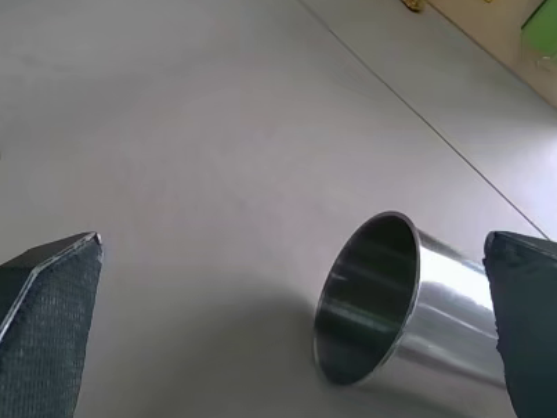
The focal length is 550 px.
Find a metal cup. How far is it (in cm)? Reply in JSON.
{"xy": [411, 349], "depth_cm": 15.3}
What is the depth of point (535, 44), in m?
0.336
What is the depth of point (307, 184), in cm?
23.7
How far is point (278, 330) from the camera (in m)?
0.191
